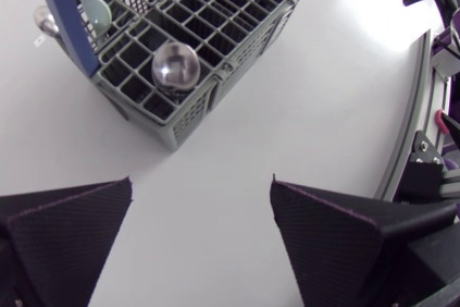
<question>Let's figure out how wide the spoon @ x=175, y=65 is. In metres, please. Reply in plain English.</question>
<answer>Side to side, the width of the spoon @ x=175, y=65 is about 0.029 m.</answer>
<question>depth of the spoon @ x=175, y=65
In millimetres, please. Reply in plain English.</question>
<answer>The camera sees the spoon @ x=175, y=65 at a depth of 137 mm.</answer>
